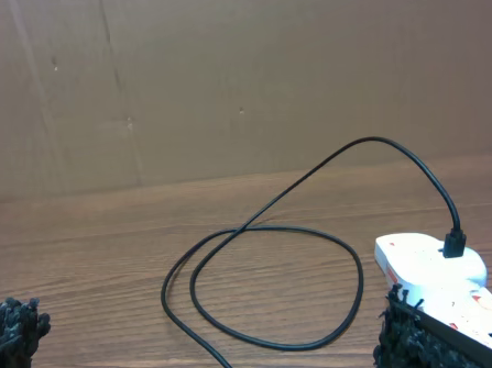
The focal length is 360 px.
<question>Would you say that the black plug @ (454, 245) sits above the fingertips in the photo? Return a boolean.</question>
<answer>True</answer>
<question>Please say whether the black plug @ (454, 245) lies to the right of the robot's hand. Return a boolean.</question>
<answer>True</answer>
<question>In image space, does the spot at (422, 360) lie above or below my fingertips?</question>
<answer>Below</answer>
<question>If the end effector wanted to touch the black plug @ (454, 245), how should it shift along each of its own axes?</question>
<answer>Right 0.190 m, down 0.087 m, forward 0.167 m</answer>
